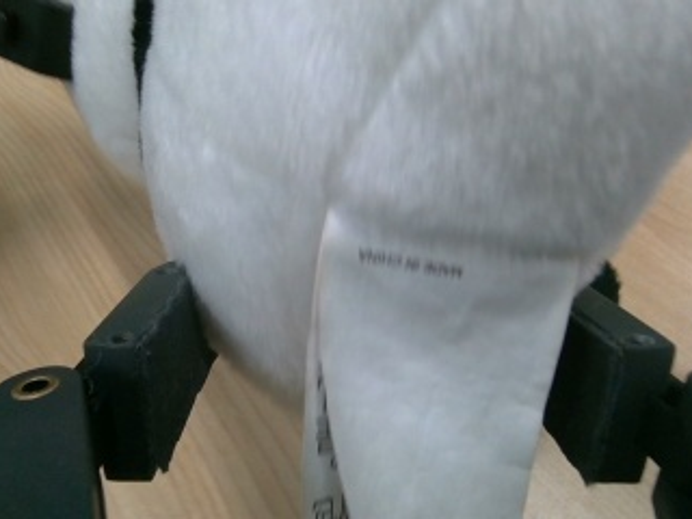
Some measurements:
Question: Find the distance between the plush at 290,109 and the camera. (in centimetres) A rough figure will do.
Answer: 8

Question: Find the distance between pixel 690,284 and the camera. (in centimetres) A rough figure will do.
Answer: 20

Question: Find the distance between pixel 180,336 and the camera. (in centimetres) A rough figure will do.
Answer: 8

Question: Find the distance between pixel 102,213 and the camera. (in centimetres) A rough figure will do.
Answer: 25

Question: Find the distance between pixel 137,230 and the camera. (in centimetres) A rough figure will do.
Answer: 24

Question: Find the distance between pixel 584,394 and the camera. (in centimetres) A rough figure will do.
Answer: 8

